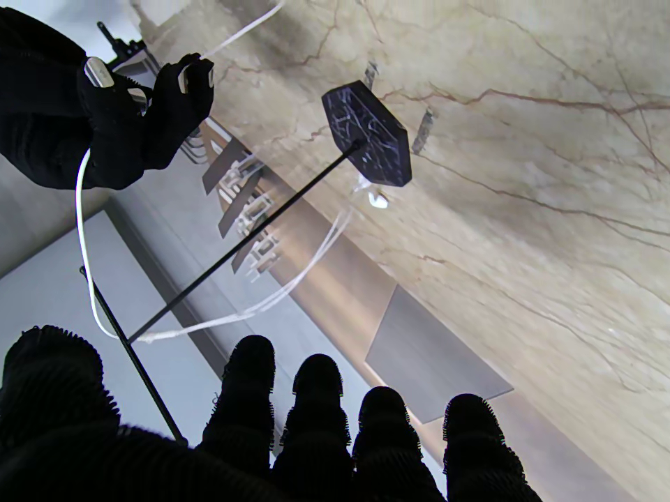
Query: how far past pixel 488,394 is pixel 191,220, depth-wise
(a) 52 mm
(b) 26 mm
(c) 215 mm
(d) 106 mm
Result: (c)
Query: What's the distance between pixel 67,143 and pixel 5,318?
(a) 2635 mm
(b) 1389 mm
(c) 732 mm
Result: (c)
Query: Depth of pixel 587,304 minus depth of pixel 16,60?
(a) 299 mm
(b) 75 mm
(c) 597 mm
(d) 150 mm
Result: (b)
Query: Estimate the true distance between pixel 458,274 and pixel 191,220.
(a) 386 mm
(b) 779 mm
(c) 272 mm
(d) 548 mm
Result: (d)
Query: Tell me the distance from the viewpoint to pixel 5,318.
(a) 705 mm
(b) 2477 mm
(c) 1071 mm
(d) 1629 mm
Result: (a)
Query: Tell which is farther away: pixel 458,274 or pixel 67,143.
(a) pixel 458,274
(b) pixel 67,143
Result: (a)
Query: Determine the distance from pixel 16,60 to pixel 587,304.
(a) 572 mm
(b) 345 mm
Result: (b)
